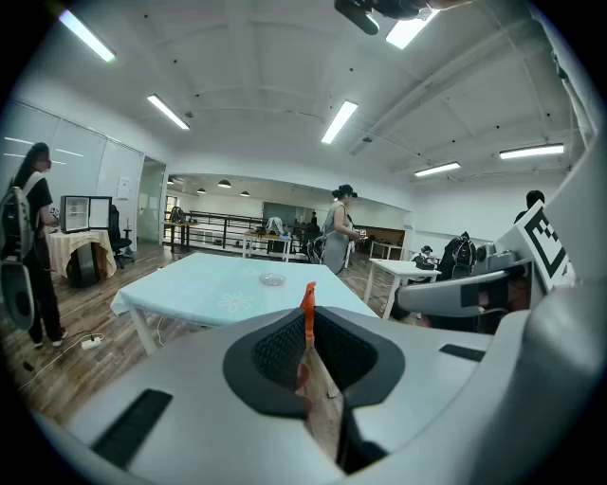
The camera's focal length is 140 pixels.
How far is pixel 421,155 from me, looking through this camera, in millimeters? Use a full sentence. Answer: In camera coordinates, pixel 421,155 has a depth of 3000 mm.
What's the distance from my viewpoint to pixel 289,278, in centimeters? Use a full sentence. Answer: In this image, the depth of pixel 289,278 is roughly 101.6 cm.
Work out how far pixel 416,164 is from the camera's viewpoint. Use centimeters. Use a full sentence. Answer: Relative to the camera, pixel 416,164 sits at a depth of 341.4 cm.
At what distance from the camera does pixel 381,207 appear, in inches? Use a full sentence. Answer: From the lens, pixel 381,207 is about 215.5 in away.
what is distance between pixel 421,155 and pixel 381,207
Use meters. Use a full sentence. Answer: A string stretched from pixel 421,155 to pixel 381,207 would measure 2.677 m.
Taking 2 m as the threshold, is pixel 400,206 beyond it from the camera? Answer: yes
